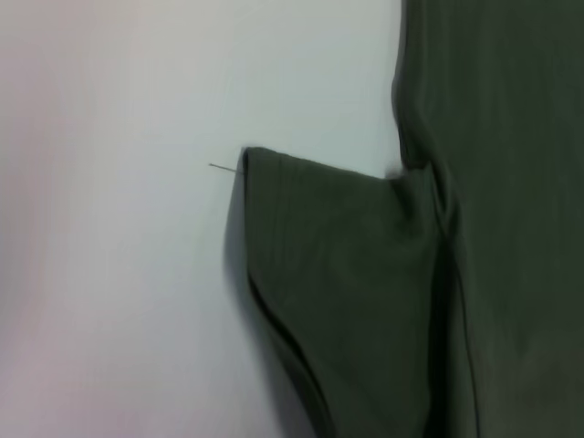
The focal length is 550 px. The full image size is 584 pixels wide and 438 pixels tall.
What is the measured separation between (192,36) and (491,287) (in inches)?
6.95

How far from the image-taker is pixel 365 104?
262 mm

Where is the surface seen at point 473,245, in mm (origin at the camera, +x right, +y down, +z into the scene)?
(89, 11, 265)

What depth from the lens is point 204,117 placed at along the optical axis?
210 mm

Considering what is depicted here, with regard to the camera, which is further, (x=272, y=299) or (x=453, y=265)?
(x=453, y=265)

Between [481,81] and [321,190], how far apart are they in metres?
0.15

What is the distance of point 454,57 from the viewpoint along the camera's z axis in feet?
1.01

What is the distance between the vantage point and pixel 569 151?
0.35 metres

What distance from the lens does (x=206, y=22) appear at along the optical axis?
0.22 meters

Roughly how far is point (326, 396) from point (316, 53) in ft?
0.49

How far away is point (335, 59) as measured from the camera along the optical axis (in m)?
0.26

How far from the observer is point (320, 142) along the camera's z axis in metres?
0.24

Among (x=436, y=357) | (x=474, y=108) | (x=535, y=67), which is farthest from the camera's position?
(x=535, y=67)

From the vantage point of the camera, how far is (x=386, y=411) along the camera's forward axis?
0.22m

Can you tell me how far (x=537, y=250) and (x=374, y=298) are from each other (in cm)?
12.2

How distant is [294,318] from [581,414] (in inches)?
6.99

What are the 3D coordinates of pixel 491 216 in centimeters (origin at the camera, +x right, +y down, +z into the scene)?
(10.4, -0.3, 28.4)

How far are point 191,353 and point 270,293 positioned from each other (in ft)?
0.12

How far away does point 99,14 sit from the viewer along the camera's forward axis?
0.20 metres

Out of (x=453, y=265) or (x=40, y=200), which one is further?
(x=453, y=265)

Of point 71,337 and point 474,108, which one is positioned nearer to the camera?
point 71,337

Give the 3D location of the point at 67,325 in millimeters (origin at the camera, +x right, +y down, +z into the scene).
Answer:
(-64, 30, 164)

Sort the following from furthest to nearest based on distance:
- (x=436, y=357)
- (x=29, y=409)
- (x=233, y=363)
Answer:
(x=436, y=357) → (x=233, y=363) → (x=29, y=409)
